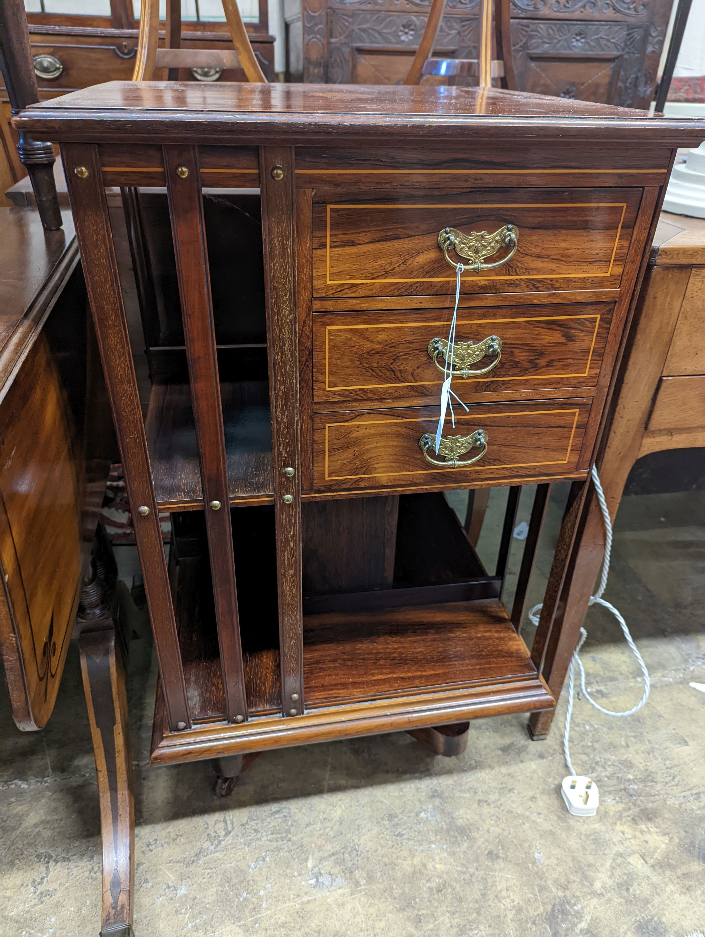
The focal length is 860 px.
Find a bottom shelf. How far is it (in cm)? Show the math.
Pixel: (381, 681)
Endpoints: (154, 737), (524, 645)
Size in the image = √((524 - 154)² + (737 - 645)²) = 381 px
True size ≈ 46.9 cm
Distance = focal length × true size / size in the image = 860 × 46.9 / 381 = 105.9 cm
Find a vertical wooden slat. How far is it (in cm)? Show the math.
Pixel: (127, 410)
Endpoints: (71, 143), (183, 724)
Size in the image = √((183 - 71)² + (724 - 143)²) = 592 px
True size ≈ 53.0 cm
Distance = focal length × true size / size in the image = 860 × 53.0 / 592 = 77.0 cm
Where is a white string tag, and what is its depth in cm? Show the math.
Pixel: (450, 368)
Endpoints: (437, 453), (460, 263)
Size in the image = √((460 - 437)² + (453 - 263)²) = 191 px
True size ≈ 18.4 cm
Distance = focal length × true size / size in the image = 860 × 18.4 / 191 = 82.8 cm
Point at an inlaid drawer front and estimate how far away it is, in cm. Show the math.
Pixel: (470, 239)
Endpoints: (313, 247), (630, 233)
Size in the image = √((630 - 313)² + (247 - 233)²) = 317 px
True size ≈ 28.8 cm
Distance = focal length × true size / size in the image = 860 × 28.8 / 317 = 78.1 cm
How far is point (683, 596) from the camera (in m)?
1.440
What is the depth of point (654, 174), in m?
0.783
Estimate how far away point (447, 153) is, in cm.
73.6
